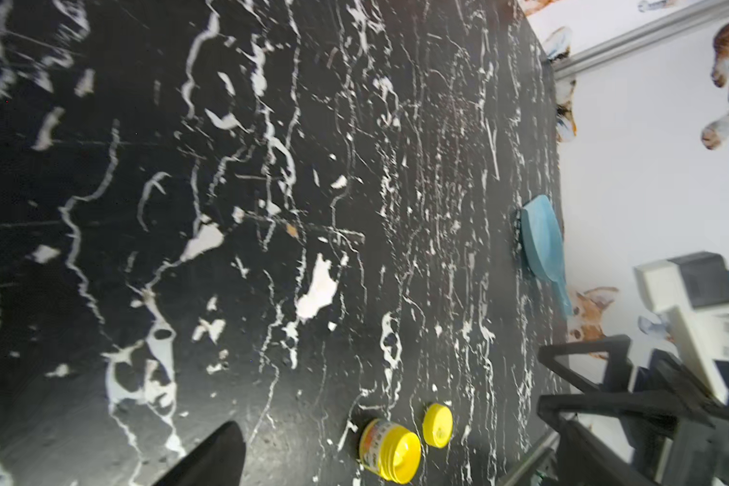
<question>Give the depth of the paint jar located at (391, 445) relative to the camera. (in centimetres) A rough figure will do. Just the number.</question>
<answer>22</answer>
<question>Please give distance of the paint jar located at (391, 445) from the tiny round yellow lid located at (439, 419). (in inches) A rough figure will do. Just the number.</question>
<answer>3</answer>
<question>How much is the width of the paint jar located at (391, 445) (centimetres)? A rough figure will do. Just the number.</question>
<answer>4</answer>
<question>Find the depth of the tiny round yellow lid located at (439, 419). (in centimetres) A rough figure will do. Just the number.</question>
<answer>29</answer>
